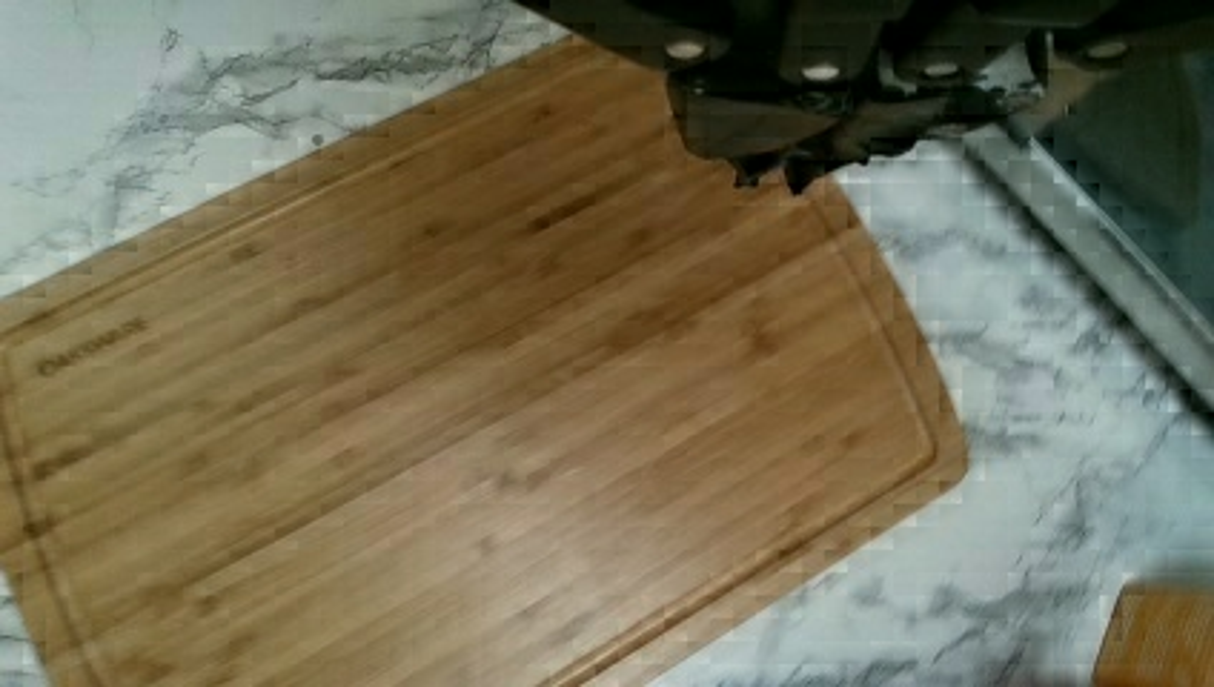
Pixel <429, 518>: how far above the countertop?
around 0.7 in

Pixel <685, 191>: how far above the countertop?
around 0.7 in

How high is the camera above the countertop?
around 17.2 in

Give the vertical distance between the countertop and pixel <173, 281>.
around 0.6 in

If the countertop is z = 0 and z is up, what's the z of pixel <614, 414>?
around 0.7 in

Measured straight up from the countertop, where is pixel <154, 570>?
around 0.7 in

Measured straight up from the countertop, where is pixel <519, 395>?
around 0.7 in

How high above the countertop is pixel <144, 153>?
around 0.0 in

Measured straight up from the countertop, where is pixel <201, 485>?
around 0.7 in

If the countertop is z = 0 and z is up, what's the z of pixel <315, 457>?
around 0.7 in

